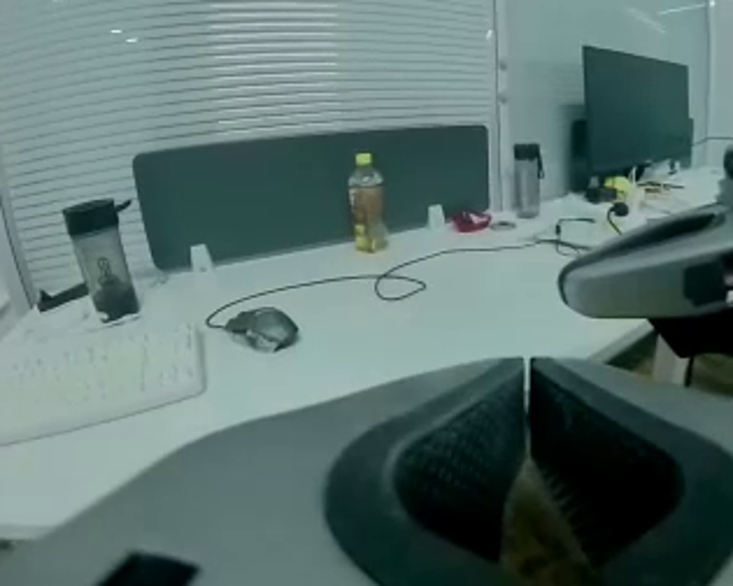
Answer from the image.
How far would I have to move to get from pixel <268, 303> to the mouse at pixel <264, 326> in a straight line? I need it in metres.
The distance of pixel <268, 303> from the mouse at pixel <264, 326> is about 0.136 m.
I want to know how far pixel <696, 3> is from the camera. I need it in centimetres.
The camera is separated from pixel <696, 3> by 69.9 cm.
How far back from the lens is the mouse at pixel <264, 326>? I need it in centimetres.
The mouse at pixel <264, 326> has a depth from the camera of 52.3 cm.
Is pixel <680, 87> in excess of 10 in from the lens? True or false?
true
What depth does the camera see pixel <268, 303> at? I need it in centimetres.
Looking through the camera, pixel <268, 303> is about 65.4 cm away.
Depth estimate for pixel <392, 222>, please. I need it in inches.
Seen from the camera, pixel <392, 222> lies at a depth of 33.9 in.
